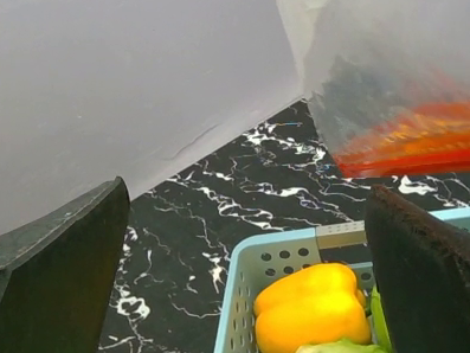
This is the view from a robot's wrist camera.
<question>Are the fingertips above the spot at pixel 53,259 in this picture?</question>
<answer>Yes.</answer>
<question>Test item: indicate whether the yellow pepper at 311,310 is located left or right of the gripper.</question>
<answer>Right.</answer>
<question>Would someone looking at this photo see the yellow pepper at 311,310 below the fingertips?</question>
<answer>Yes.</answer>
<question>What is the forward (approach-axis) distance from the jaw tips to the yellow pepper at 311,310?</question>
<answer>31mm.</answer>
